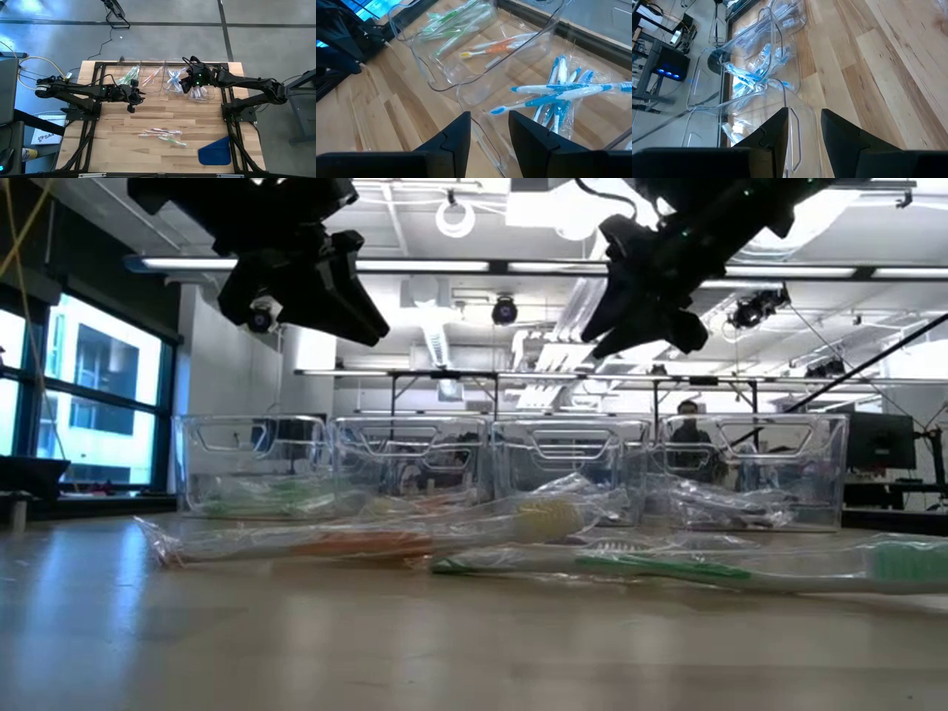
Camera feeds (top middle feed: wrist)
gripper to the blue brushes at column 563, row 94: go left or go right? right
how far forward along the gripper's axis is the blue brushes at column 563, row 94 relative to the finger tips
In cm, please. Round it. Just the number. 13
